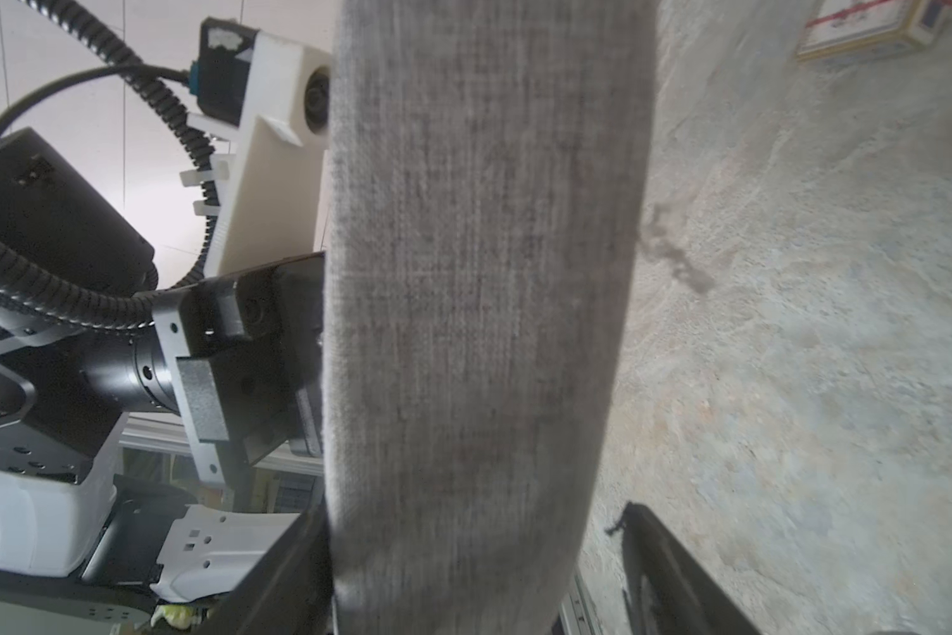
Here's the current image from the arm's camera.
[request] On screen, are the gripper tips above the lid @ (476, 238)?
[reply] no
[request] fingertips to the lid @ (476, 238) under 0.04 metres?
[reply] no
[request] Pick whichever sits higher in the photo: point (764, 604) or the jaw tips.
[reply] the jaw tips
